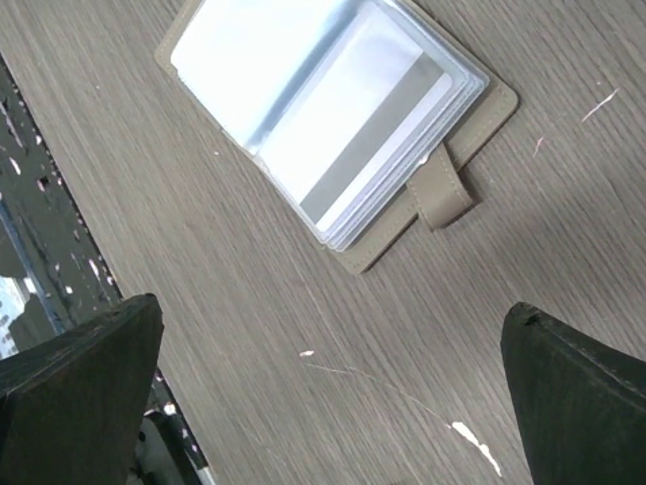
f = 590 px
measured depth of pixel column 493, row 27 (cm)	23
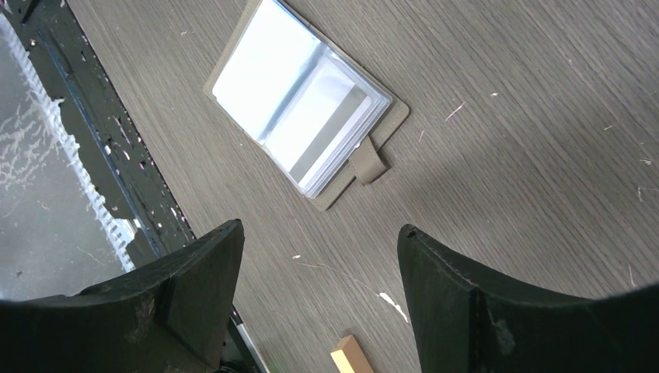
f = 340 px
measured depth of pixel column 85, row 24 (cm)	38
